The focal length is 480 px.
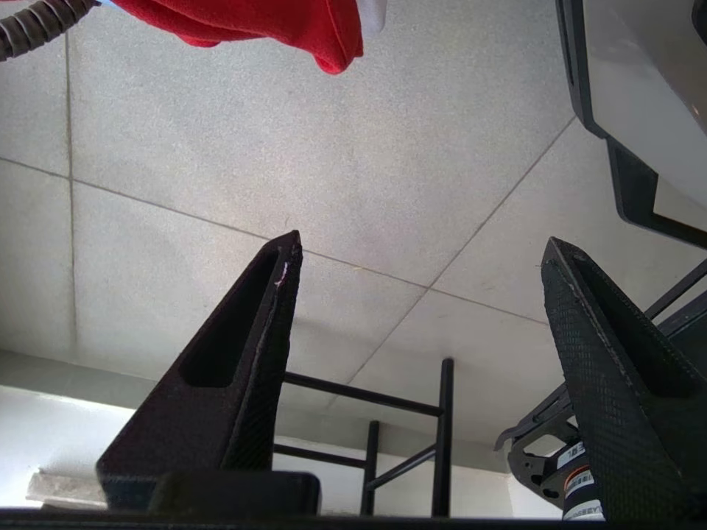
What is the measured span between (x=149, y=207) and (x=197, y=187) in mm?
90

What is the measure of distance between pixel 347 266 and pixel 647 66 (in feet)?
1.908

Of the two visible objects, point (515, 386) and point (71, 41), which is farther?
point (515, 386)

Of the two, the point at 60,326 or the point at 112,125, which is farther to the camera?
the point at 60,326

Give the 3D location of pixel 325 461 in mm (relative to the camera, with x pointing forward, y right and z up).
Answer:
(1204, -69, -497)

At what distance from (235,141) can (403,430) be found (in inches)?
40.35

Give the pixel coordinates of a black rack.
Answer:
(440, 442)

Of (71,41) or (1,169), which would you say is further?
(1,169)

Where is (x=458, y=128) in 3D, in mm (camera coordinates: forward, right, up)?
(617, 137, 178)

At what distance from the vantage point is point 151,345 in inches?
41.55

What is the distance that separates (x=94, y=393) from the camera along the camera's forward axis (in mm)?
1114

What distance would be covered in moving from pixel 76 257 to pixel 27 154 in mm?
209

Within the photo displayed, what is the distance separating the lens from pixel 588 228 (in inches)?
30.05

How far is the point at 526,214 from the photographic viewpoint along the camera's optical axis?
2.404 feet

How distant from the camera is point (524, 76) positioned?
1.846 feet

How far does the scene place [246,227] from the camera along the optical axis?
77.0cm

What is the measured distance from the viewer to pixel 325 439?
1279 millimetres

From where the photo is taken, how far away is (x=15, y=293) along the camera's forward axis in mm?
906
